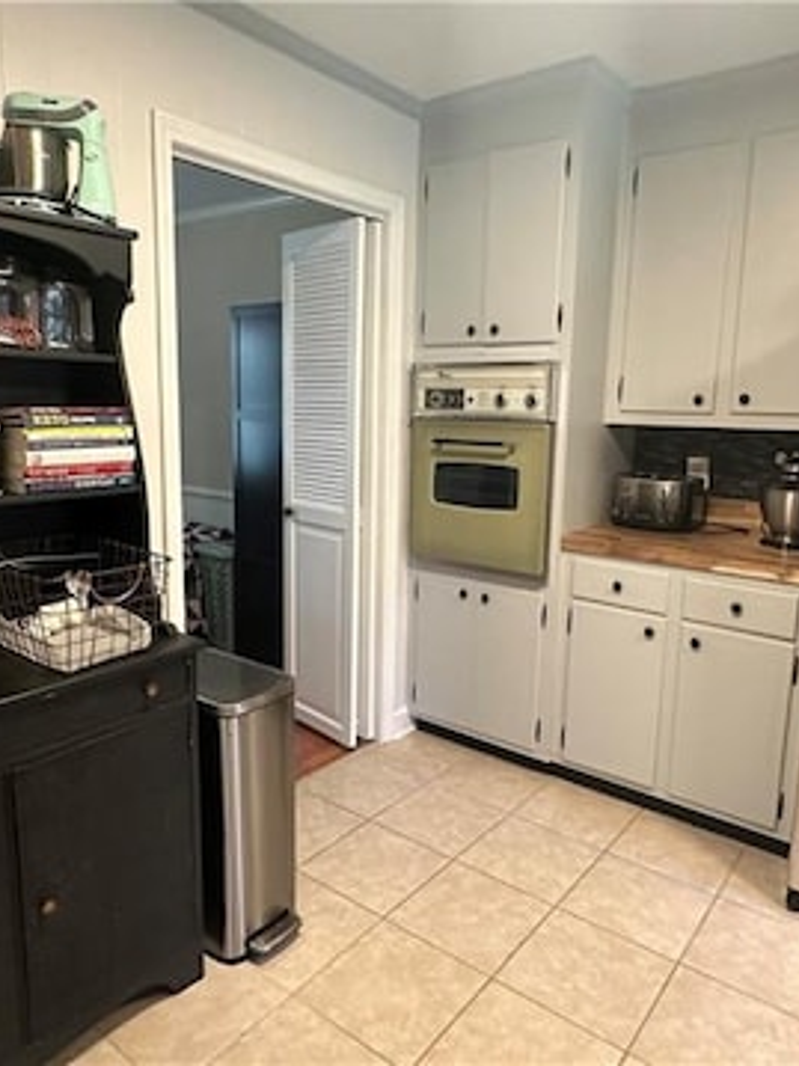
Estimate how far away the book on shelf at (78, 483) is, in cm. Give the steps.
Opposite edges: (0, 486), (139, 480)
True size ≈ 30.0 cm
Apparent size = sqrt((139 - 0)^2 + (486 - 480)^2) = 139 px
Focal length ≈ 760 px
Distance = focal length * true size / apparent size = 760 * 30.0 / 139 = 164.0 cm
